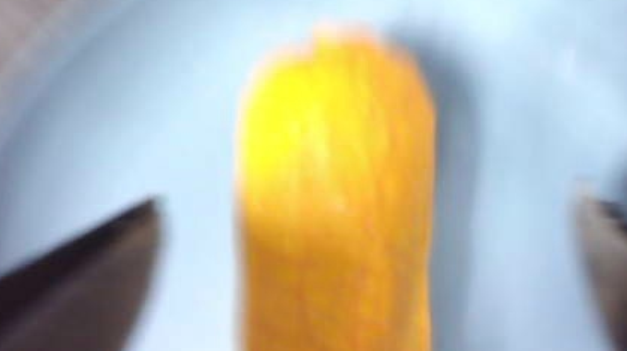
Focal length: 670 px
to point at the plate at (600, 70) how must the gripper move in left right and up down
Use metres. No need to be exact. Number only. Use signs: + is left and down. (-0.05, -0.02)
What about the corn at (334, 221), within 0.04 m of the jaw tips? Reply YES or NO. YES
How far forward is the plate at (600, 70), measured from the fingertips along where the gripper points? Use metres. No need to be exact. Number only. 0.03
